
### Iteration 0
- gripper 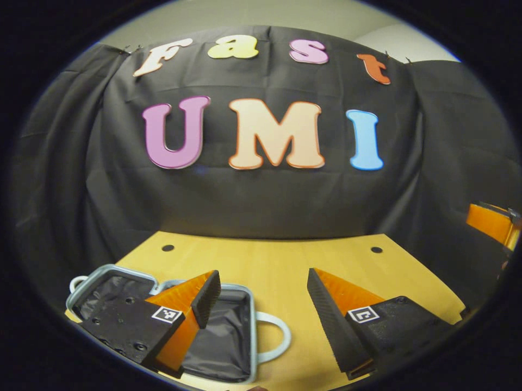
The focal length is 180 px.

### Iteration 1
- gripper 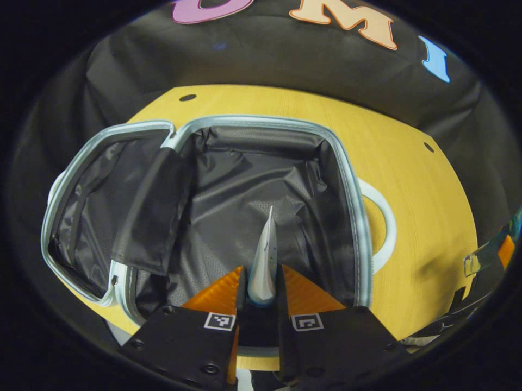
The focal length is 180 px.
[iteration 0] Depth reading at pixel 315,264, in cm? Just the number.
53.5

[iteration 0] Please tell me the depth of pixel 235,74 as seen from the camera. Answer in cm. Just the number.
48.9

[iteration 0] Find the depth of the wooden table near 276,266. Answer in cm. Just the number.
53.3

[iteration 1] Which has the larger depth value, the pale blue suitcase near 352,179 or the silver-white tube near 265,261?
pale blue suitcase

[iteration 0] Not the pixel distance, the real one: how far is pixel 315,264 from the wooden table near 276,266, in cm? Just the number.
13.7

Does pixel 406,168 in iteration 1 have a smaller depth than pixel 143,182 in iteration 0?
yes

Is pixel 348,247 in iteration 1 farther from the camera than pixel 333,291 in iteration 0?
yes

